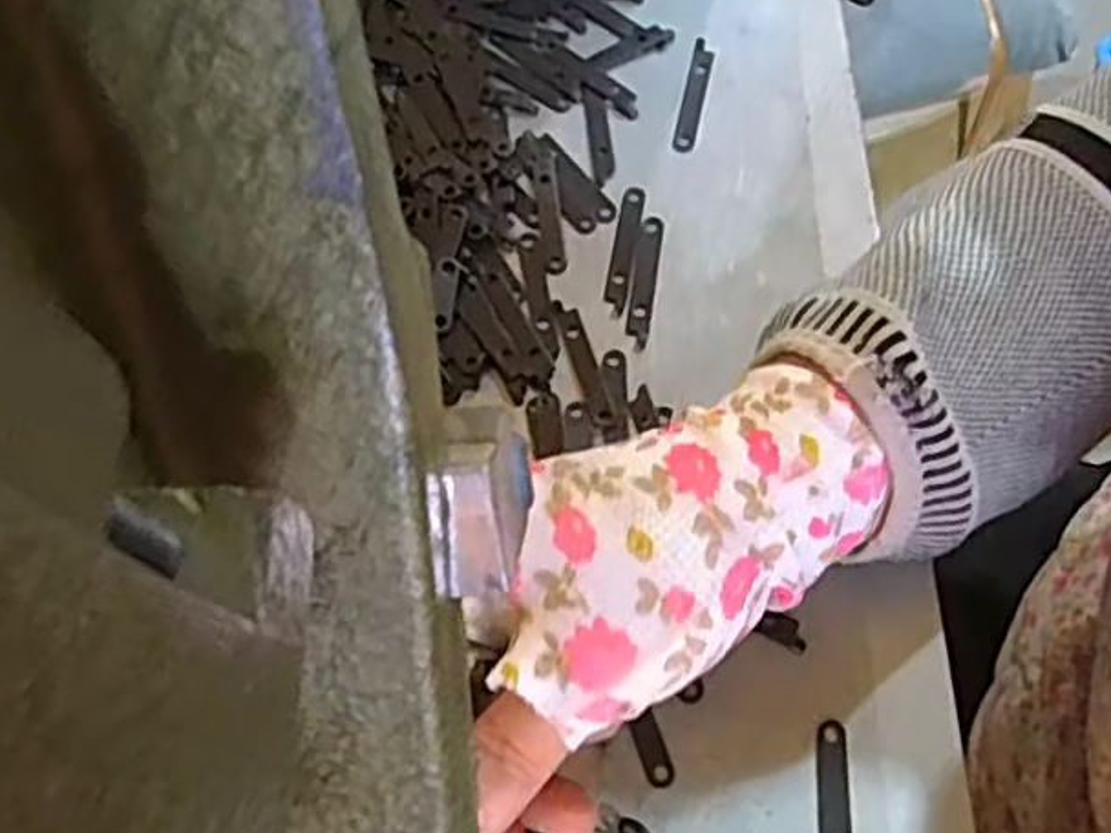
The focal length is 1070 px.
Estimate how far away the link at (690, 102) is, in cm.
43.0
